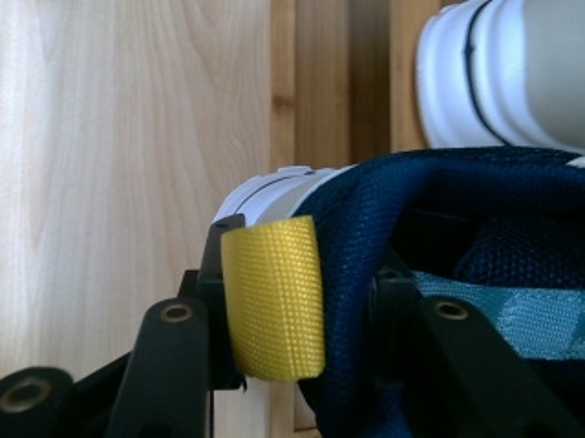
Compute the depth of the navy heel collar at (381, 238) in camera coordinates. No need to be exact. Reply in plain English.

The distance between the camera and the navy heel collar at (381, 238) comes out to 85mm.

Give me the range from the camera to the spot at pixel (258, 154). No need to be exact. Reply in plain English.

The range from the camera to the spot at pixel (258, 154) is 354mm.

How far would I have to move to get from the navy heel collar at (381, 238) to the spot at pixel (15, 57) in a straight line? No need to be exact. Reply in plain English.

The Euclidean distance from the navy heel collar at (381, 238) to the spot at pixel (15, 57) measures 333mm.

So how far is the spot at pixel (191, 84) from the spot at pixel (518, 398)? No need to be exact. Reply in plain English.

The segment joining the spot at pixel (191, 84) and the spot at pixel (518, 398) has a length of 332mm.

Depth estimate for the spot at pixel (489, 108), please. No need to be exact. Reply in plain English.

The spot at pixel (489, 108) lies at roughly 156mm from the camera.

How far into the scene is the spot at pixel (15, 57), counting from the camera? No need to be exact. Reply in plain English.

From the viewpoint of this photo, the spot at pixel (15, 57) is 286mm away.

